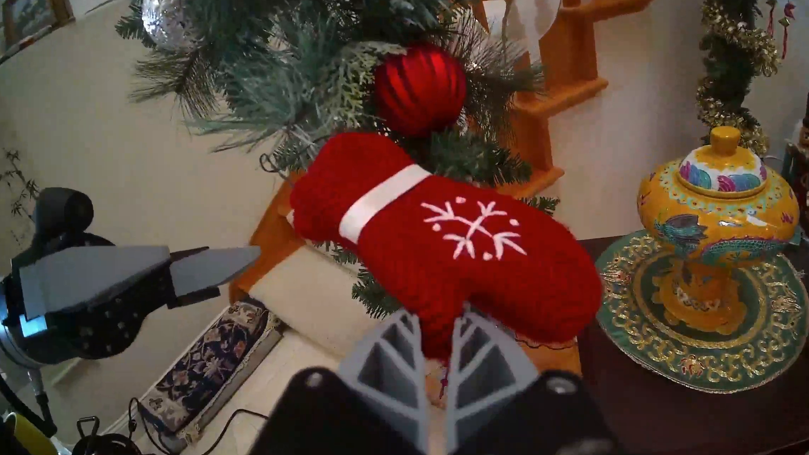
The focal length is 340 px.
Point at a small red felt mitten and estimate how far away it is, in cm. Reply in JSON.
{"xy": [445, 243], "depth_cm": 10.9}
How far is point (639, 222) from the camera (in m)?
1.12
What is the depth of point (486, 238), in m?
0.11
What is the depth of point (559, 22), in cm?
80.5
